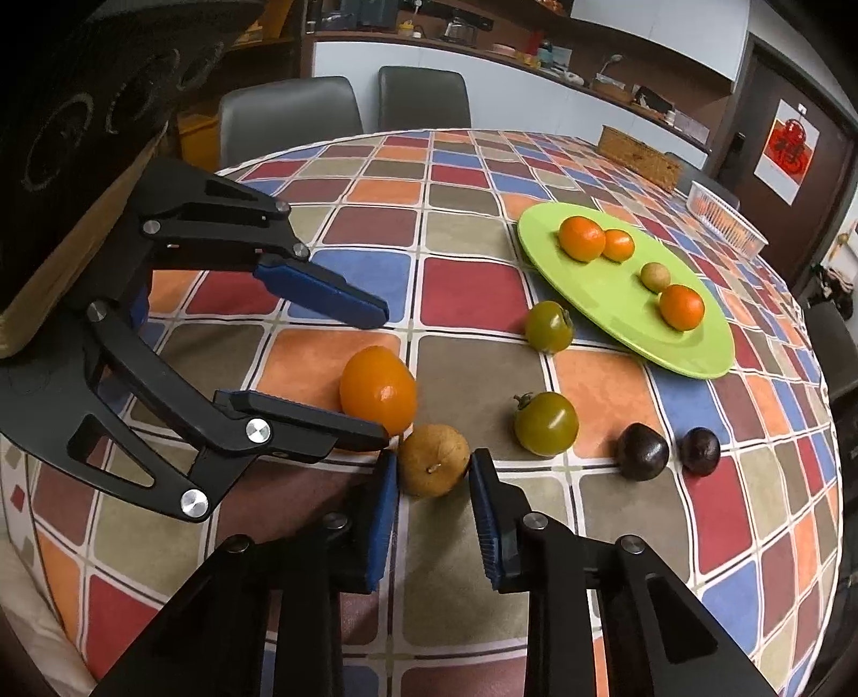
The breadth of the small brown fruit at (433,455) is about 0.024 metres.
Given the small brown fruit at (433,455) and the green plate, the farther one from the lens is the green plate.
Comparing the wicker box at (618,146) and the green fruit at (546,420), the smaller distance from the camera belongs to the green fruit.
